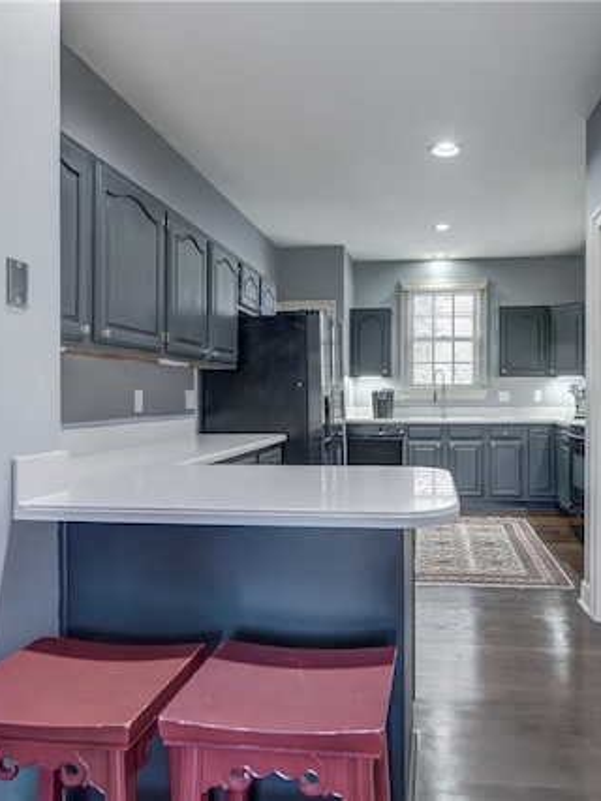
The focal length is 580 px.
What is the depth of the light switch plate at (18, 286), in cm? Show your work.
Opposite edges: (17, 259), (17, 308)
Real span ≈ 11.3 cm
Span in the image = 308 - 259 = 49 px
Depth = focal length · real span / span in the image = 580 · 11.3 / 49 = 133.8 cm
